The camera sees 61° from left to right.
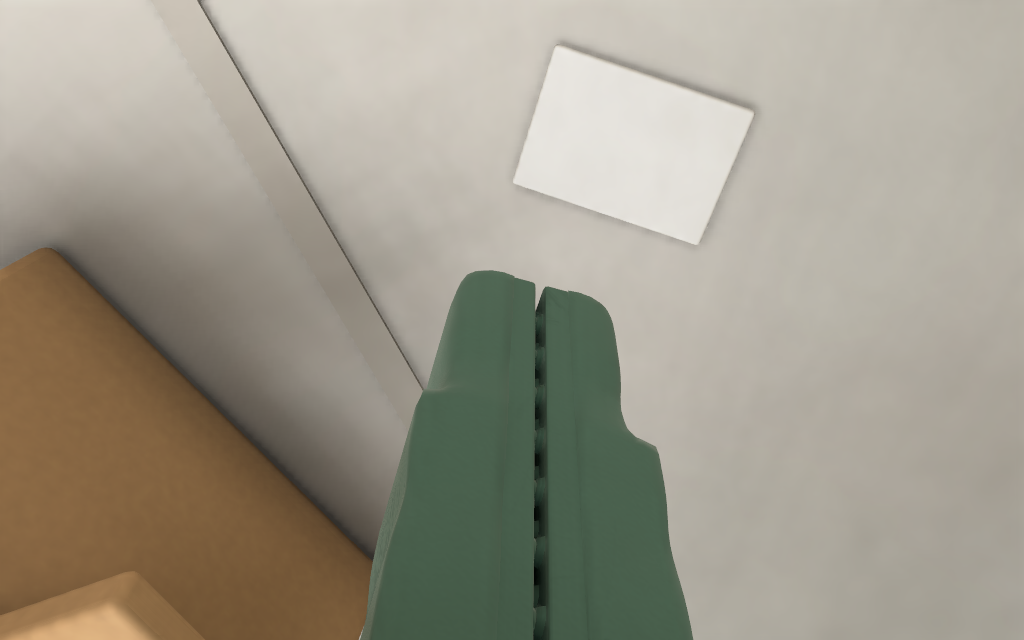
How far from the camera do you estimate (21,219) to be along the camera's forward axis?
13.47 inches

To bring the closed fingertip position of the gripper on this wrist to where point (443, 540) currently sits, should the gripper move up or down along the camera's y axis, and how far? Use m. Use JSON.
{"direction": "down", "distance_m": 0.025}

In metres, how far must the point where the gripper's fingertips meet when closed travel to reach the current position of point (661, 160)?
0.16

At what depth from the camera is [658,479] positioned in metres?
0.09

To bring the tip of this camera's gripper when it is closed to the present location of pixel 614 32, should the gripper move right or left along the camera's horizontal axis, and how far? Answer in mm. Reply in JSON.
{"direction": "right", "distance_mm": 32}

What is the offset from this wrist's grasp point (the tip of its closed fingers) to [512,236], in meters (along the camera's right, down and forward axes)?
(-0.001, -0.025, 0.171)

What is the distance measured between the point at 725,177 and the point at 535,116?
2.67 inches

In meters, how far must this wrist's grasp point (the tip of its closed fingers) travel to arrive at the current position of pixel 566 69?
0.16

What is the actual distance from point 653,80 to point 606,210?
1.85 inches

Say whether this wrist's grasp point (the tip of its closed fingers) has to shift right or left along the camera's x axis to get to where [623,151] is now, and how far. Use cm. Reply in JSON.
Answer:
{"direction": "right", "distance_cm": 3.6}

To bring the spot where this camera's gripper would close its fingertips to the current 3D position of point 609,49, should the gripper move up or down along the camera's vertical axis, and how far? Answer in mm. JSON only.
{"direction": "up", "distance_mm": 83}

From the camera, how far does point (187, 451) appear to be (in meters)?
0.34

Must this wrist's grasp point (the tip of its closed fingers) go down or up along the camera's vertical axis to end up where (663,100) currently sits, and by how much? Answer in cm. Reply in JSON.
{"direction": "up", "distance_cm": 6.7}

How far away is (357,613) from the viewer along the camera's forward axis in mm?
360

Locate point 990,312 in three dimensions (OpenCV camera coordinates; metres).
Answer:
(0.168, -0.003, 0.305)

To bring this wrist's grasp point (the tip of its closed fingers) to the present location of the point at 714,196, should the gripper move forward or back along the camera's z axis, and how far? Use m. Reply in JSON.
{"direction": "forward", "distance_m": 0.152}

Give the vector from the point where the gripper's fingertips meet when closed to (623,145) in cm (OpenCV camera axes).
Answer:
(3.6, -5.3, 14.9)

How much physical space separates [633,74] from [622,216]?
49 millimetres

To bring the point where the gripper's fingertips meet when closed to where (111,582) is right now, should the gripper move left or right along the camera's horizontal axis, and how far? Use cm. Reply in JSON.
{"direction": "left", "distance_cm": 9.5}

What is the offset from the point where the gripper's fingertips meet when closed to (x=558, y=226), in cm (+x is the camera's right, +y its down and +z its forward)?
(1.5, -2.8, 16.7)
